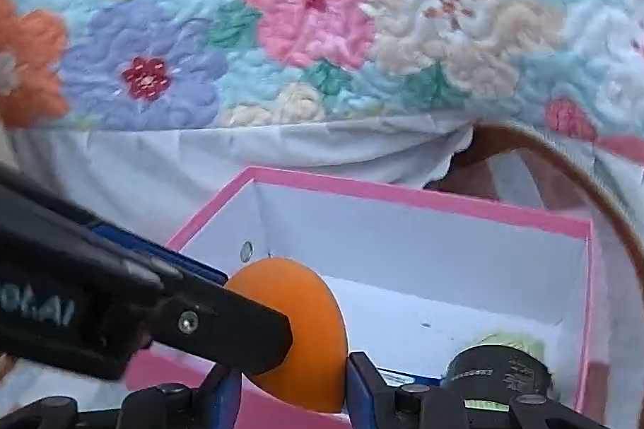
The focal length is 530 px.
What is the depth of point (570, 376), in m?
0.268
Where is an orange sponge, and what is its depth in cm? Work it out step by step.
Location: (307, 351)
Edge pixels: (273, 257), (312, 409)
Apparent size = √((312 − 273)² + (409 − 257)²) = 157 px
Real size ≈ 4.5 cm
Distance = focal length × real size ÷ apparent size = 530 × 4.5 ÷ 157 = 15.2 cm
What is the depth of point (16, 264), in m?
0.069
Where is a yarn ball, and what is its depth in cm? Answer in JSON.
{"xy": [500, 365], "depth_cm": 29.3}
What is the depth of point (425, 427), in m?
0.083
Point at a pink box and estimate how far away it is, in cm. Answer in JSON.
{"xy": [588, 309], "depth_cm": 27.2}
